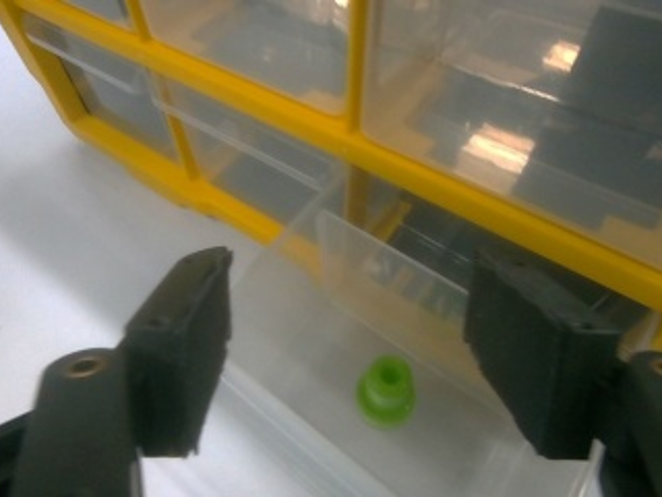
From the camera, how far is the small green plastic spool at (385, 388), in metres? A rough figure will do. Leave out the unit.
0.18
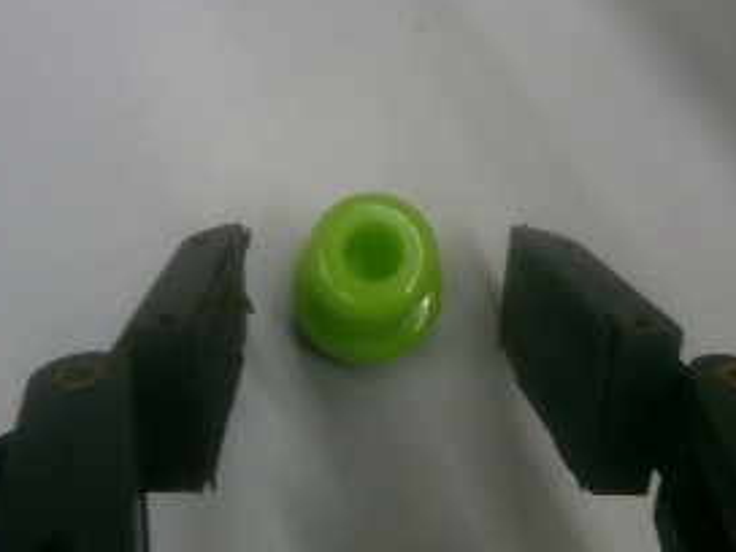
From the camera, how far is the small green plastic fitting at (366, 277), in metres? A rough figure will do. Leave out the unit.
0.10
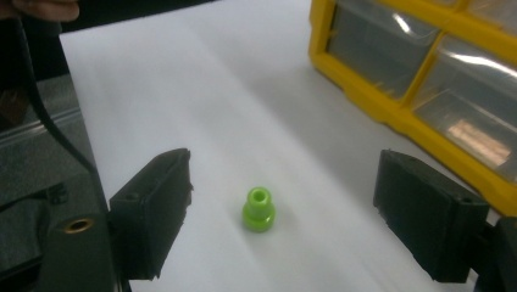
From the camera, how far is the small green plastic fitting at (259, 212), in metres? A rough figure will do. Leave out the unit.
0.19
